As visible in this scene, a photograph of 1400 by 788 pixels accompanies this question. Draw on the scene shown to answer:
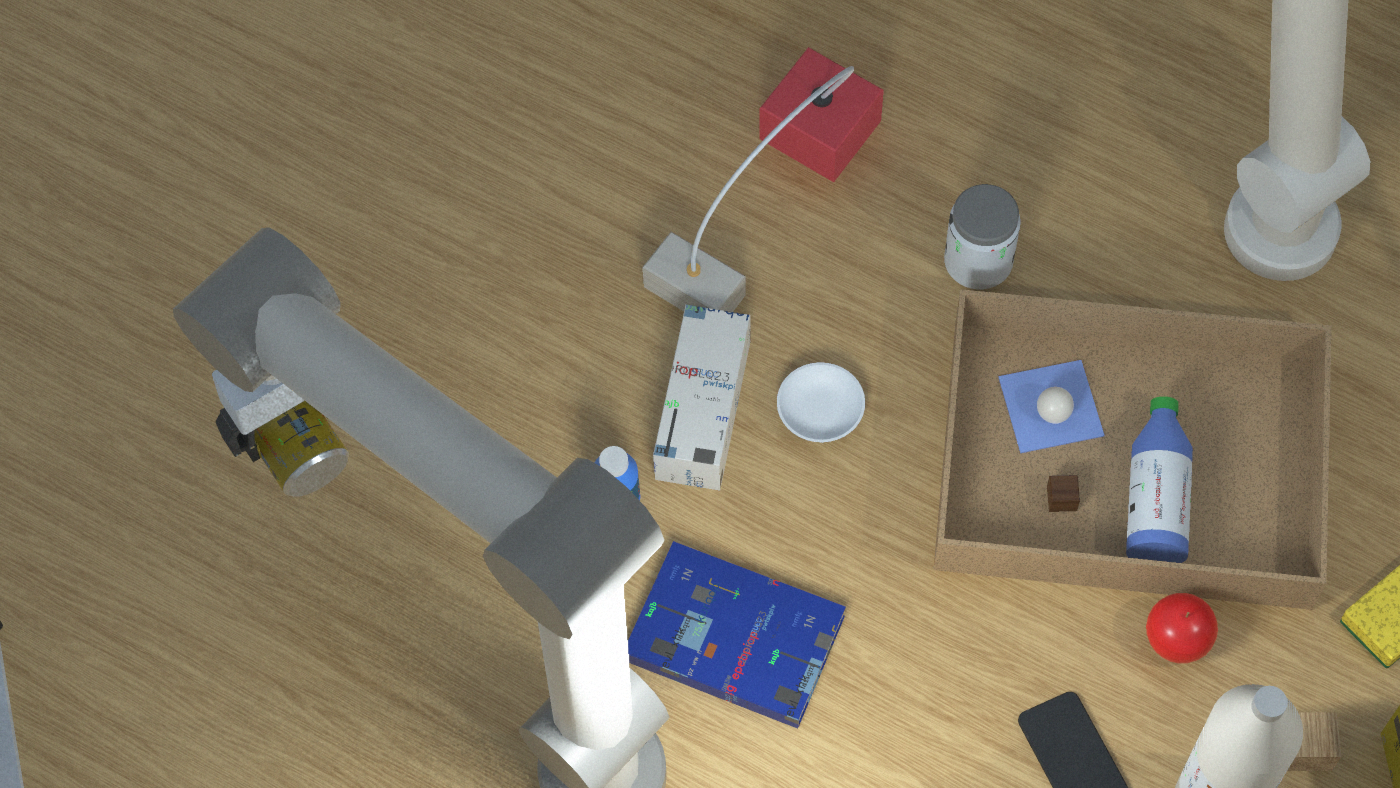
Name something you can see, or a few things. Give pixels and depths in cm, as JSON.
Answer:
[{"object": "cube", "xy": [1318, 743], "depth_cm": 265.6}, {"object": "jar", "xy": [982, 236], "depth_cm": 284.0}]

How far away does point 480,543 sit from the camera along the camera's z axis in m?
2.819

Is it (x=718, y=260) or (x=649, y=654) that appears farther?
(x=718, y=260)

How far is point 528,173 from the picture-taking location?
118.74 inches

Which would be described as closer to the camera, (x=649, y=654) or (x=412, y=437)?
(x=412, y=437)

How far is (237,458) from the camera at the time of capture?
2867mm

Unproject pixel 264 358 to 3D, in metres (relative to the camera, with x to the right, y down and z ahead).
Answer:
(-0.377, -0.031, 2.271)

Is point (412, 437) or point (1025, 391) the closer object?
point (412, 437)

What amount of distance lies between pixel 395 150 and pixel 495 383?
1.068 ft

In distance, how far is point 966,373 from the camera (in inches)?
113.85

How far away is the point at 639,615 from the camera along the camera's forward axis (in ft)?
9.022

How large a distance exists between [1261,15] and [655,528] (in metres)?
1.326

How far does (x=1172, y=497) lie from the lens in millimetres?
2755

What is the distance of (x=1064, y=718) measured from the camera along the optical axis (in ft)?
8.899

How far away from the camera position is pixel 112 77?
308.3 centimetres

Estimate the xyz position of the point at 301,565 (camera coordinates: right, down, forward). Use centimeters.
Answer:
(-42.7, 18.4, 281.1)

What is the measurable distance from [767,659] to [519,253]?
56.9 cm

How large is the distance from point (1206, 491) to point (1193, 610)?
176 millimetres
